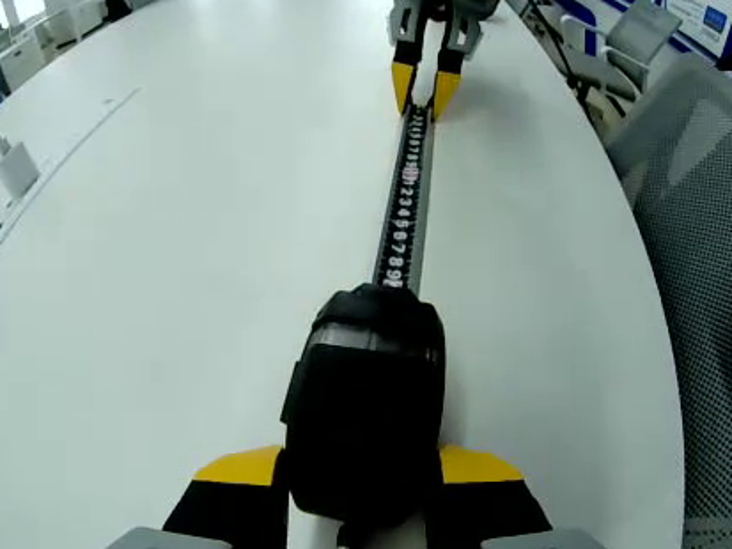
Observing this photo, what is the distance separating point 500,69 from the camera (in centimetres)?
43.0

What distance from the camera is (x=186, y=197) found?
26.7cm

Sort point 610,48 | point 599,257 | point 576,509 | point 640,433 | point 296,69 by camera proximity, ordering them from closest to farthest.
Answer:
point 576,509 → point 640,433 → point 599,257 → point 296,69 → point 610,48

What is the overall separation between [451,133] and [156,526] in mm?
365

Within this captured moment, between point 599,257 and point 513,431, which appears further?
point 599,257

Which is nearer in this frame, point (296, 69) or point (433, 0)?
point (433, 0)

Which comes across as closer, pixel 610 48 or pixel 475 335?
pixel 475 335

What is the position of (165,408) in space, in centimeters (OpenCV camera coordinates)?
(-10.8, 7.2, 17.2)

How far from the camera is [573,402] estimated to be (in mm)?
179

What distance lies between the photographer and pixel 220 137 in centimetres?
31.5

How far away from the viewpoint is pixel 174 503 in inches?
5.63

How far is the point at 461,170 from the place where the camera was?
288 mm

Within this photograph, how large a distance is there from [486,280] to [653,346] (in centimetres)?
13.2

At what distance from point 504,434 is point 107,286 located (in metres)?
0.267

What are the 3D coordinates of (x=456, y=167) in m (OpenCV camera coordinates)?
(0.073, -0.087, 0.290)

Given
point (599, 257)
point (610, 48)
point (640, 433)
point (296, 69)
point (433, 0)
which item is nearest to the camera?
point (640, 433)

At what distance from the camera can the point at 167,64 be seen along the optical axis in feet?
1.507

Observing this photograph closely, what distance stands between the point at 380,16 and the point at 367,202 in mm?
524

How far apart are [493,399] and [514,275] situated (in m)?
0.085

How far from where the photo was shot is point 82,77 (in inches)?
19.31

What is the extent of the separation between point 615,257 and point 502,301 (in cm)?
11.5

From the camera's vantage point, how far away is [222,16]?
2.047 ft

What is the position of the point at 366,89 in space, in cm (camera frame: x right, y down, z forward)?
(0.0, -20.1, 37.2)
